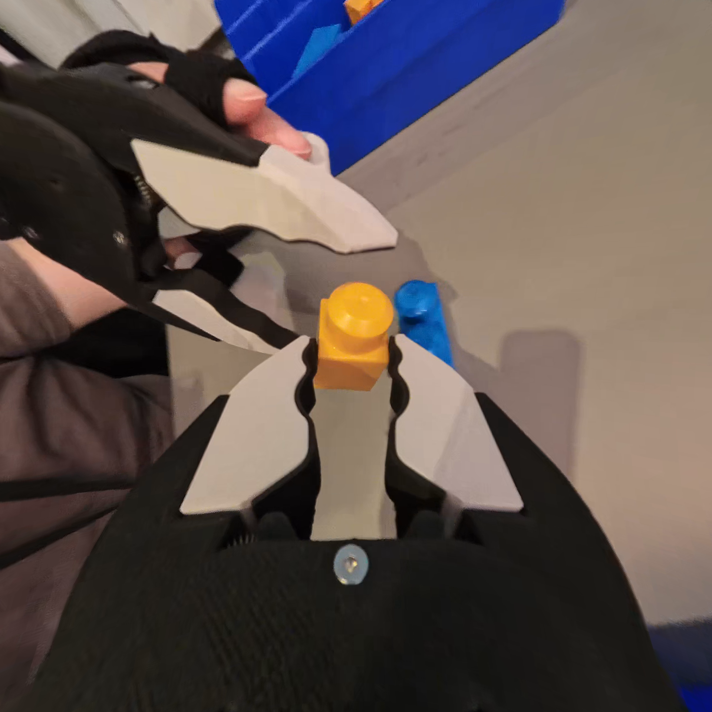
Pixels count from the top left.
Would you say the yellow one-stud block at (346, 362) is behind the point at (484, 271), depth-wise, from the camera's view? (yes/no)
No.

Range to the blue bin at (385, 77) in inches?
10 inches.

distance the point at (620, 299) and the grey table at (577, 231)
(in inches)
2 inches.

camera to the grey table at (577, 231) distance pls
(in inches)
9 inches.

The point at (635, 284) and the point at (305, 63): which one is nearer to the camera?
The point at (635, 284).

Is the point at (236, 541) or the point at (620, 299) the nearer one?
The point at (236, 541).

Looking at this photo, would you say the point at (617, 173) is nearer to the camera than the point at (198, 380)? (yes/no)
Yes.

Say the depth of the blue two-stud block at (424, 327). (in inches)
8 inches.

